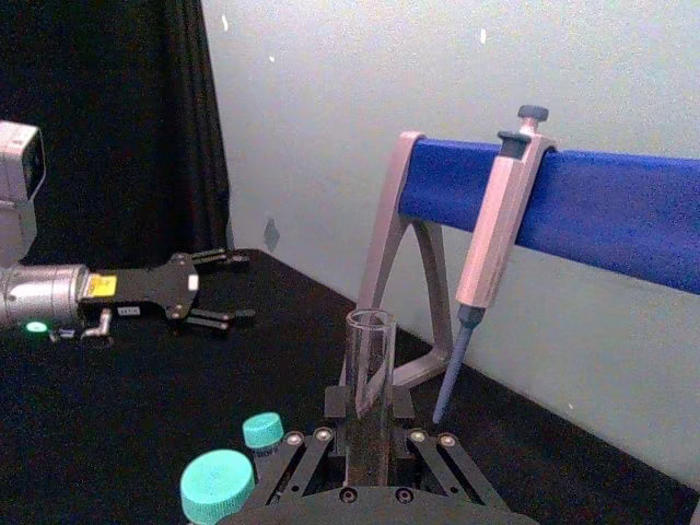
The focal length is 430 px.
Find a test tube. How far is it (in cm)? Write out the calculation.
Position in the image: (370, 334)
Opposite edges: (348, 397), (391, 398)
Span in pixels = √((391 − 348)² + (398 − 397)²) = 43 px
Physical span ≈ 1.4 cm
Depth = focal length × physical span / span in pixels = 430 × 1.4 / 43 = 14.0 cm
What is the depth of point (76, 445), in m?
0.393
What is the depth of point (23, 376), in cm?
49.7
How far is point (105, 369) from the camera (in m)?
0.513
